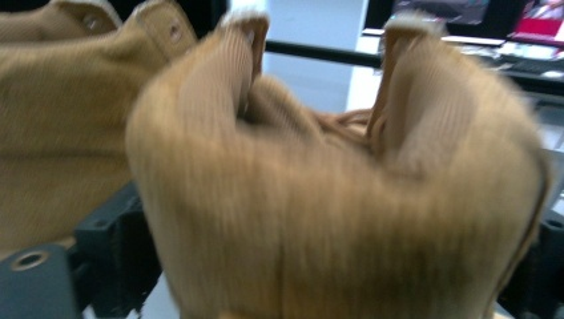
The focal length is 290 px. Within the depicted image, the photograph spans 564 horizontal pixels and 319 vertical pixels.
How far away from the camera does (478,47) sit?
1287mm

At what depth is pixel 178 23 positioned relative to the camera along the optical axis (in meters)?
0.147

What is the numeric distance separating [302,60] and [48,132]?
61.15 inches

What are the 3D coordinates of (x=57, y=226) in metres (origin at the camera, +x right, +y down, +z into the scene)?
(-0.106, 0.032, 0.137)

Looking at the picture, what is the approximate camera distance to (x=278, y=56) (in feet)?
5.284

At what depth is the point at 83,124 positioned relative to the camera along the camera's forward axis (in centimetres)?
12.3

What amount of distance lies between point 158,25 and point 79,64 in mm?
40

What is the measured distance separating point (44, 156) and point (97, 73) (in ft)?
0.137

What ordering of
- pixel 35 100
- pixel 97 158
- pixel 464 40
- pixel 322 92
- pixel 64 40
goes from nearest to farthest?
pixel 35 100, pixel 97 158, pixel 64 40, pixel 464 40, pixel 322 92

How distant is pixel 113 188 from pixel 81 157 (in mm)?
22

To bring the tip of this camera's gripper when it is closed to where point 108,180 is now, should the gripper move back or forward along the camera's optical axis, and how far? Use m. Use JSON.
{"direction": "forward", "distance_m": 0.031}

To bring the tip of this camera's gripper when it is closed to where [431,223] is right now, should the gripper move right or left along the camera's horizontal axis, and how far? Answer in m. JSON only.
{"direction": "right", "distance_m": 0.017}

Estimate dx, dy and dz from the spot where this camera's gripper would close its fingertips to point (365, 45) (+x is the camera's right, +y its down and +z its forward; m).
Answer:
(0.408, -0.570, 1.321)

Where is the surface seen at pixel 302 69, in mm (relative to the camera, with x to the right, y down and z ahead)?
(117, -490, 1588)

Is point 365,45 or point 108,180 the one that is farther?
point 365,45

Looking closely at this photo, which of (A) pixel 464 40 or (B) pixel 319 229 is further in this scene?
(A) pixel 464 40

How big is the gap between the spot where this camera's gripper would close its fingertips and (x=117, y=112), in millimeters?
90

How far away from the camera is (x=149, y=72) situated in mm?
136

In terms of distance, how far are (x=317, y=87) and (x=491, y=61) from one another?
0.786 meters

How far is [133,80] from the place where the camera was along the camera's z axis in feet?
0.430

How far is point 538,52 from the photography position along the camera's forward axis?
3.948ft

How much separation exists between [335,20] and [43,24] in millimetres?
1468

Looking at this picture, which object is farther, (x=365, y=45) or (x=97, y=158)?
(x=365, y=45)

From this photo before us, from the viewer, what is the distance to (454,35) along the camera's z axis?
4.248 feet

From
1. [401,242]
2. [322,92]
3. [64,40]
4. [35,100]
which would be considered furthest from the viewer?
[322,92]

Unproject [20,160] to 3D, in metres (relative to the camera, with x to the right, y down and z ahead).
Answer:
(-0.107, 0.000, 0.118)

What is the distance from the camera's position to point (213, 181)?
53 mm
